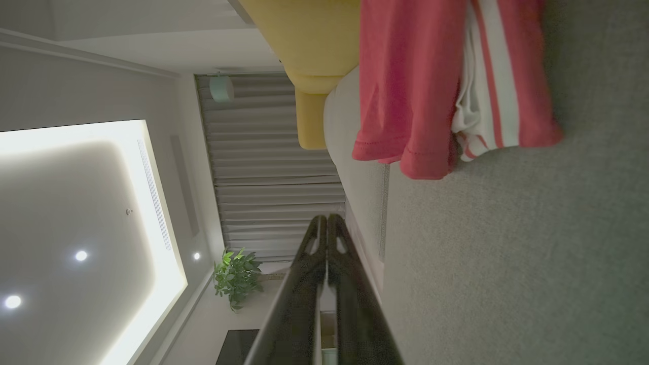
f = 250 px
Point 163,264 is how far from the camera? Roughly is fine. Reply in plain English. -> Around 3.2 m.
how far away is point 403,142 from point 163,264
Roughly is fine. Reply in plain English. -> 3.8 m or so.
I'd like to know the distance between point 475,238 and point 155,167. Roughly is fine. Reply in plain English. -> Looks like 3.4 m.
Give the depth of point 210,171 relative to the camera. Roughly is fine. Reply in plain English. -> Somewhere near 3.7 m.
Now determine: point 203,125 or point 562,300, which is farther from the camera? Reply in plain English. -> I'd go with point 203,125.
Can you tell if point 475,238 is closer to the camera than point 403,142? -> Yes.
